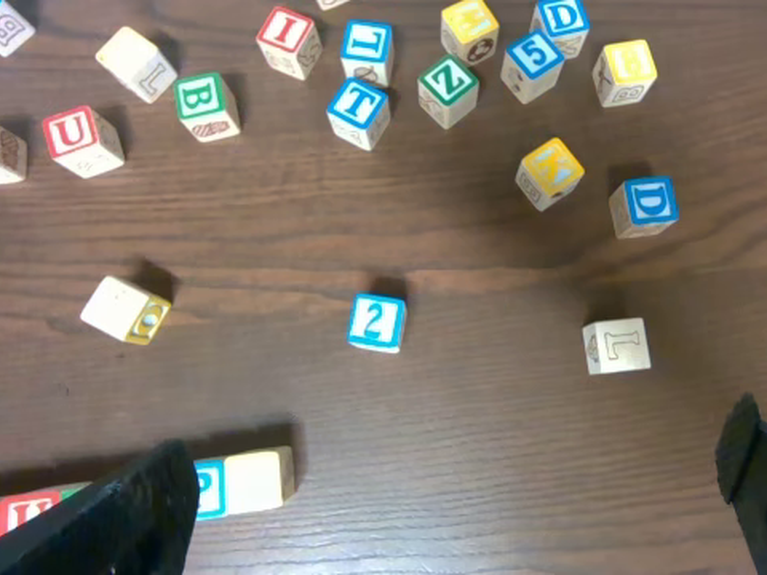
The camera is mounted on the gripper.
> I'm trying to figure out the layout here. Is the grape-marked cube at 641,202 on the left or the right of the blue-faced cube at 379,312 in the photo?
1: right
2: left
1: right
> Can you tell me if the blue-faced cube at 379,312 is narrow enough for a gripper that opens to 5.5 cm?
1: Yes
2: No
1: Yes
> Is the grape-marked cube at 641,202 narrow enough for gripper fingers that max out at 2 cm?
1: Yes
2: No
2: No
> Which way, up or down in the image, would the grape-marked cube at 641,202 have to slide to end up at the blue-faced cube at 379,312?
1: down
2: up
1: down
